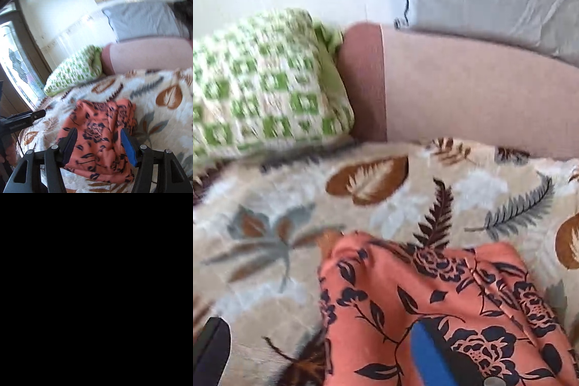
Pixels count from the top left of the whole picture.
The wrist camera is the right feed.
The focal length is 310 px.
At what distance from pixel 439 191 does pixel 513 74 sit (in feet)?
1.158

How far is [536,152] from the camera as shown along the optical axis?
25.47 inches

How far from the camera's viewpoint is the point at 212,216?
0.396 m

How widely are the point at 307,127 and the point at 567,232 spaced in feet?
1.471

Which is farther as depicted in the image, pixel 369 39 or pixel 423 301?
pixel 369 39

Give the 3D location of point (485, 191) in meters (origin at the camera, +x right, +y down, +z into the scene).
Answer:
(0.163, -0.006, 0.497)

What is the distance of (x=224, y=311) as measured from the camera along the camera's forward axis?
281 millimetres

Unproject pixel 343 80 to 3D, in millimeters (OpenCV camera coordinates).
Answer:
(-79, -236, 618)

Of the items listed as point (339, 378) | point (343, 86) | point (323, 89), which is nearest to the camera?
point (339, 378)

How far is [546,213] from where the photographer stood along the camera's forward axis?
1.534 ft

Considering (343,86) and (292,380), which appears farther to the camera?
(343,86)

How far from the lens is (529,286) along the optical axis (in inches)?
11.56

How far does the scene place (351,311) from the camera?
0.783ft

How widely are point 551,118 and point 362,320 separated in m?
0.625

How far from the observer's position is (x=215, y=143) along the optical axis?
44.8cm

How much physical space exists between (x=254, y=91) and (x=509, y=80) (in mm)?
507

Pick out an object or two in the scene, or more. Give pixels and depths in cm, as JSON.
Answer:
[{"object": "leaf-print blanket", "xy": [228, 247], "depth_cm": 35.7}]

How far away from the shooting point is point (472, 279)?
11.98 inches
